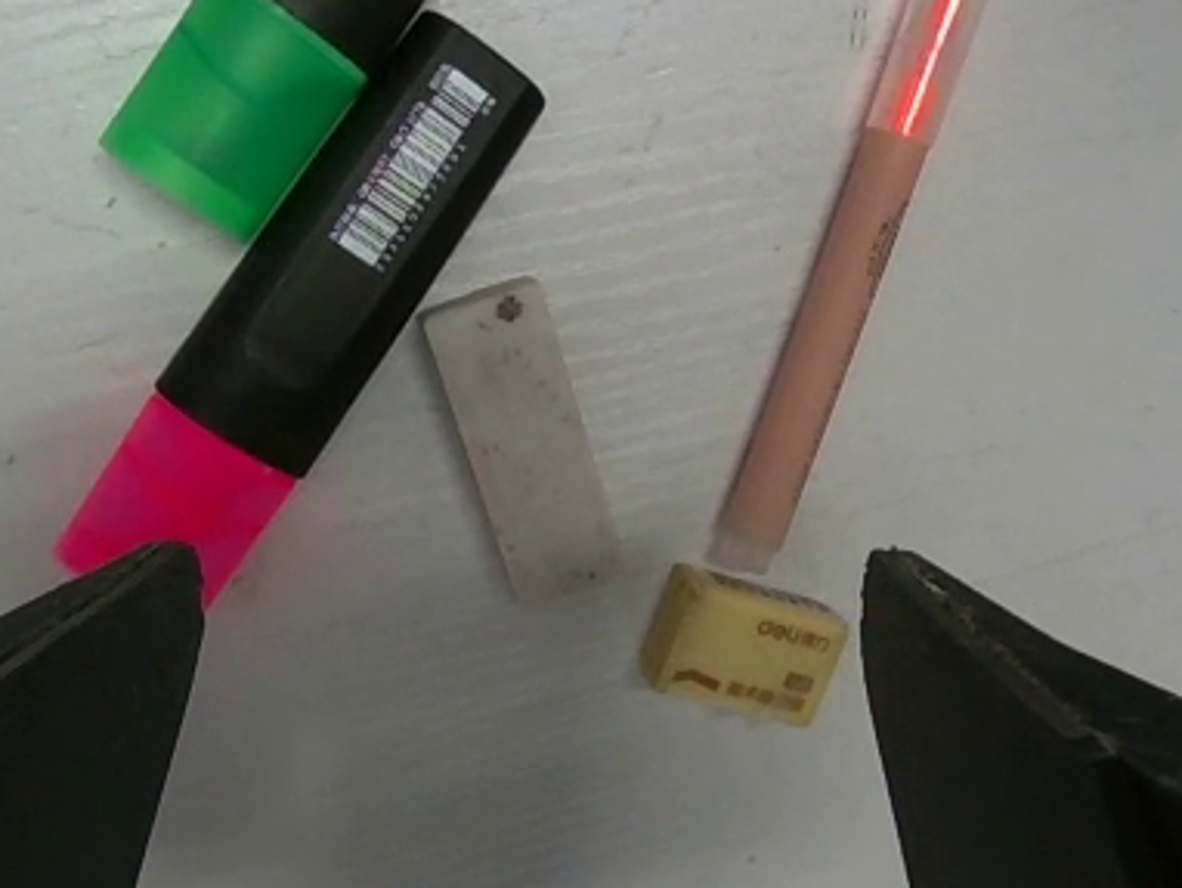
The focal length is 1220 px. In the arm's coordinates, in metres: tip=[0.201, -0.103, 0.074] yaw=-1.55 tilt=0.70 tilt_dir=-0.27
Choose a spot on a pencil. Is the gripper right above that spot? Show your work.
Pencil: at (840, 276)
Going straight down, the gripper lands at: (459, 469)
Gap right in the image ≈ 0.067 m
Gap up in the image ≈ 0.031 m
Image right, in the arm's axes = (cos(yaw), sin(yaw)) = (cos(-1.55), sin(-1.55)) = (0.021, -1.000)
Image up, in the arm's axes = (-sin(yaw), cos(yaw)) = (1.000, 0.021)
Move = gap right × image right + gap up × image up = 0.067 × (0.021, -1.000) + 0.031 × (1.000, 0.021) = (0.032, -0.066) m
New position = tip + move = (0.201, -0.103) + (0.032, -0.066) = (0.233, -0.169) m
Length of the move = √(0.032² + (-0.066)²) = 0.073 m
Lined up (within 0.02 m)? 0.073 ≥ 0.02, so no
